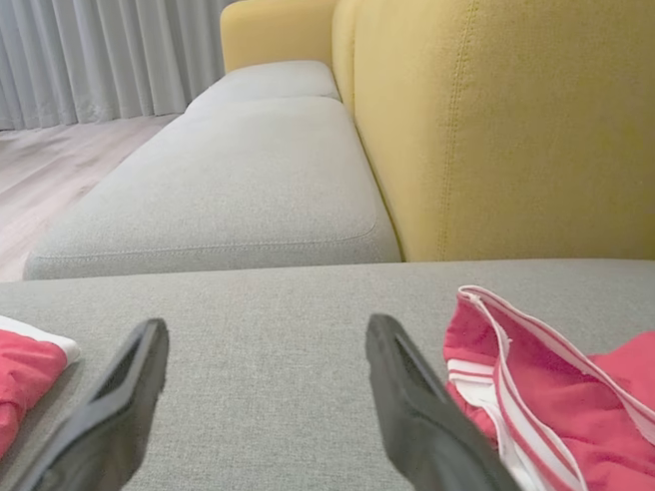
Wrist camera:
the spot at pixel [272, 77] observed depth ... 2.14 m
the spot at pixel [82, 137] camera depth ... 3.24 m
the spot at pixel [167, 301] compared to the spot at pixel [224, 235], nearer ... the spot at pixel [167, 301]
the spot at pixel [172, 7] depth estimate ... 3.49 m
